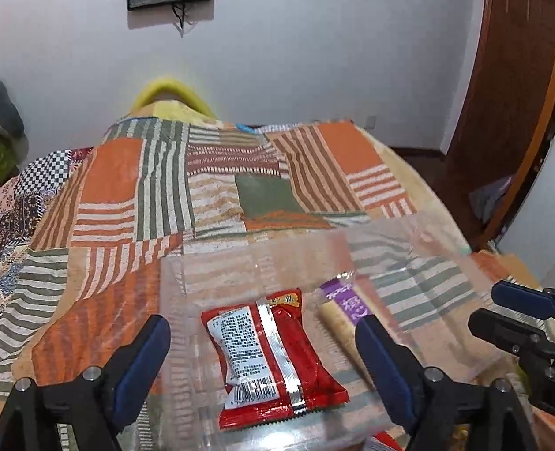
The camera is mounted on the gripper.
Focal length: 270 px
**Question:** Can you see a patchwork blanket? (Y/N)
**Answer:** Y

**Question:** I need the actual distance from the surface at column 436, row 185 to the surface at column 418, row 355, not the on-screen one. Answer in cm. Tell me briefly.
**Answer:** That's roughly 187.8 cm.

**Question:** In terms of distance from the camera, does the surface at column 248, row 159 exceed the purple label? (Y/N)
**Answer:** Y

